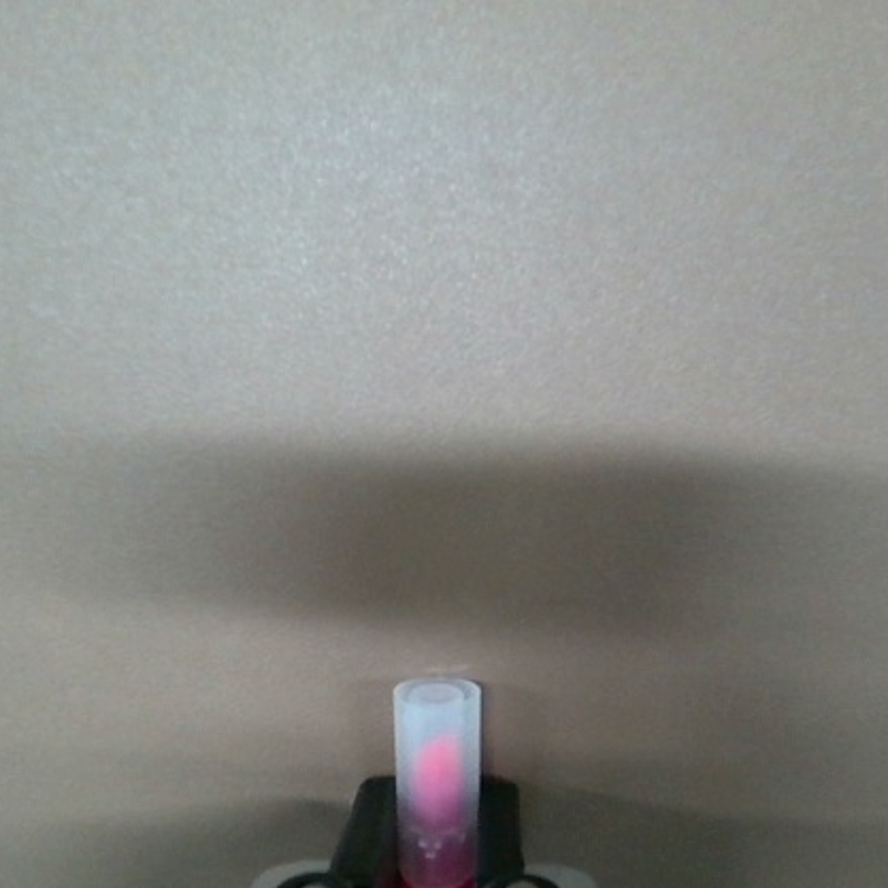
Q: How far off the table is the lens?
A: 142mm.
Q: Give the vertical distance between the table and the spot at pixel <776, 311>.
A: 0mm.
